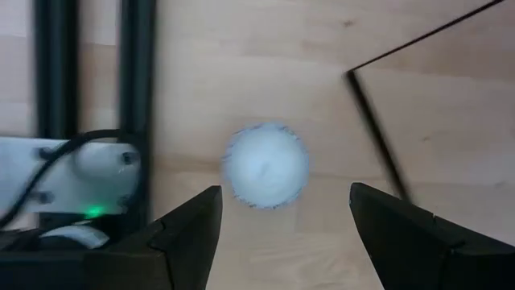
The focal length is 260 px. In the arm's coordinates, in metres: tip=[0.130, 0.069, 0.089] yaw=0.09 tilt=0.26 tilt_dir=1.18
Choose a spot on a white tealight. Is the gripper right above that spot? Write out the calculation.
White tealight: pixel (266, 164)
Going straight down, the gripper lands at: (262, 164)
Offset right in the image ~ 0.003 m
Offset up in the image ~ 0.000 m
Image right, in the arm's axes = (cos(yaw), sin(yaw)) = (cos(0.09), sin(0.09)) = (0.996, 0.090)
Image up, in the arm's axes = (-sin(yaw), cos(yaw)) = (-0.090, 0.996)
Move = offset right * image right + offset up * image up = 0.003 * (0.996, 0.090) + 0.000 * (-0.090, 0.996) = (0.003, 0.000) m
Target = tip + move = (0.130, 0.069) + (0.003, 0.000) = (0.133, 0.069) m
Distance to move = sqrt(0.003**2 + 0.000**2) = 0.003 m
Lined up (within 0.02 m)? 0.003 < 0.02, so yes
